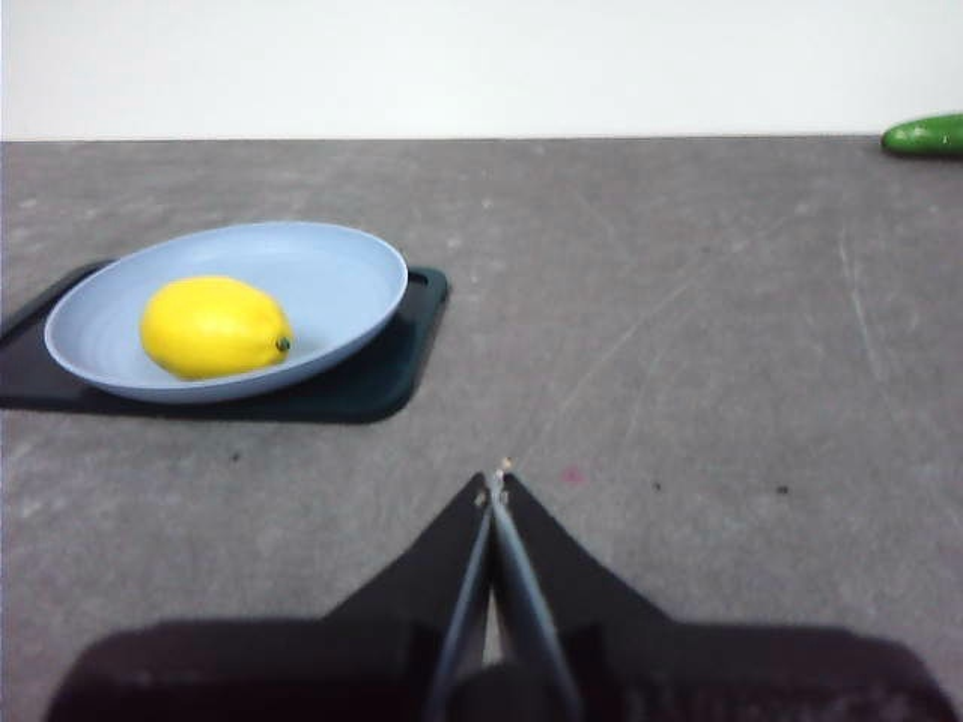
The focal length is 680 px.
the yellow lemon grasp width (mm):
70
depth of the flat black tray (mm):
372
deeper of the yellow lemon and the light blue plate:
light blue plate
